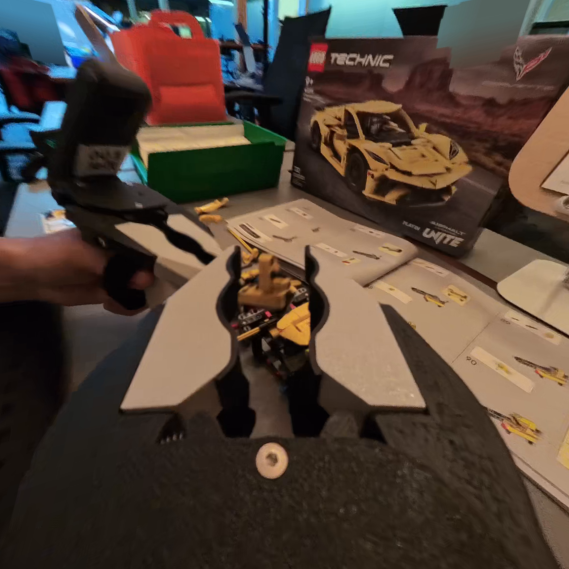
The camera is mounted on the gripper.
Find the depth of the spot at pixel (258, 55). (in cm) Roughly is fine. Return JSON.
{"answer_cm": 329}
Seen from the camera, which is farther off, the spot at pixel (349, 294) or the spot at pixel (14, 162)? Return JSON.
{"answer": "spot at pixel (14, 162)"}
How far off is the spot at pixel (391, 16) from the spot at pixel (14, 162) in cm? Roughly is fine. Return JSON.
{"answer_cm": 486}
Find the distance between the spot at pixel (352, 127) and the camera. (in cm) Roughly is fine. Return JSON.
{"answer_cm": 47}
For the log: distance between the spot at pixel (4, 260) and the spot at pixel (258, 55) in cm? Roughly is fine. Return JSON.
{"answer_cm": 423}
